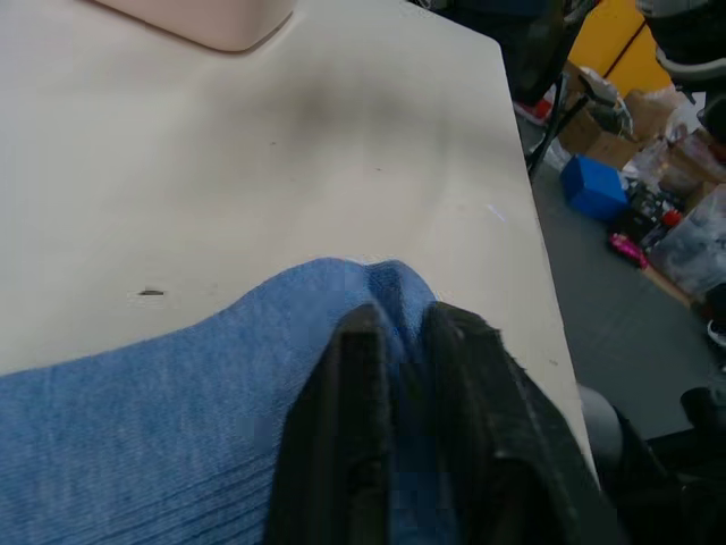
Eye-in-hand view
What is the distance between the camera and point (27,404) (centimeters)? Somewhere near 8.9 cm.
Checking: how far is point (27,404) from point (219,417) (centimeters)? 3.8 cm or so.
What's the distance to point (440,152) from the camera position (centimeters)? Its depth is about 28.8 cm.
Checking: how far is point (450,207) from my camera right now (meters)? It's about 0.246 m away.
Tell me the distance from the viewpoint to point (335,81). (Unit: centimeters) Approximately 31.2 cm.
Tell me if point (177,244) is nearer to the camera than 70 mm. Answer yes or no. no
